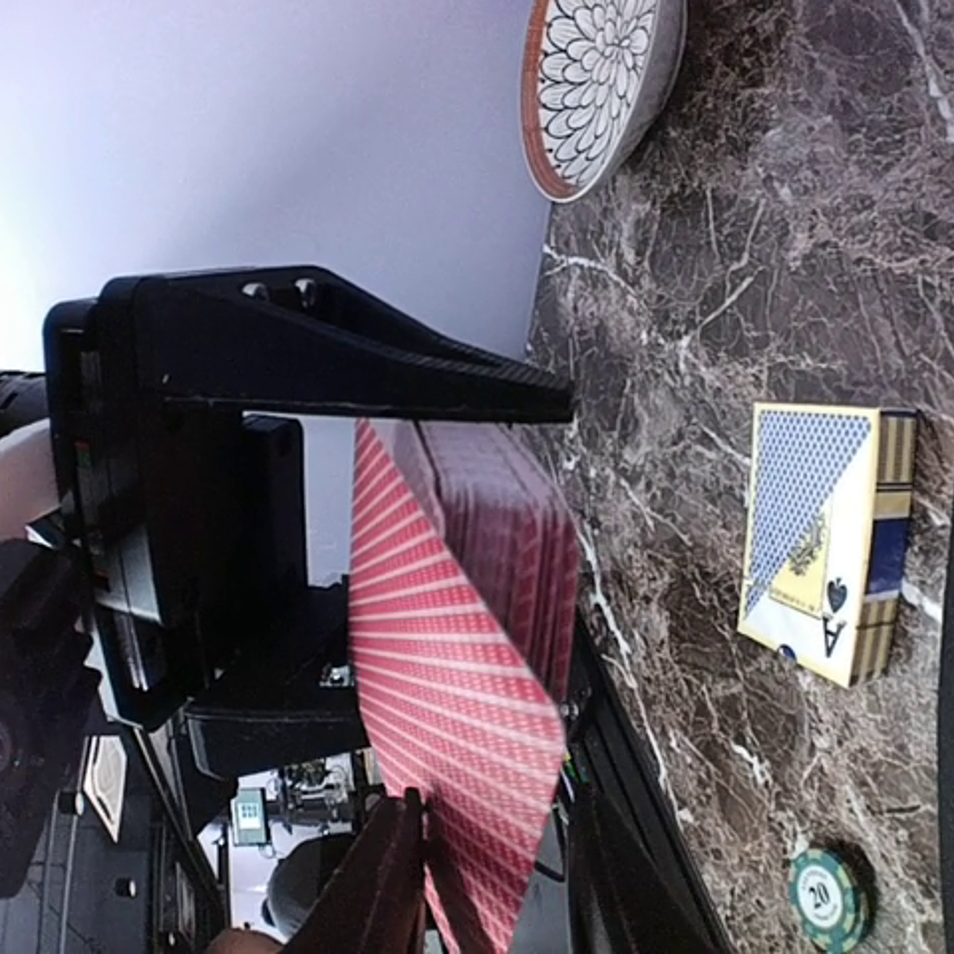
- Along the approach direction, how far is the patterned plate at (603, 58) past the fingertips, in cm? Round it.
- The patterned plate at (603, 58) is 38 cm ahead.
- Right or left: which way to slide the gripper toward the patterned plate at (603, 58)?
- Confirmed: right.
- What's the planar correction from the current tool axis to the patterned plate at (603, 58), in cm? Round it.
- Move the gripper 7 cm right and 17 cm up.
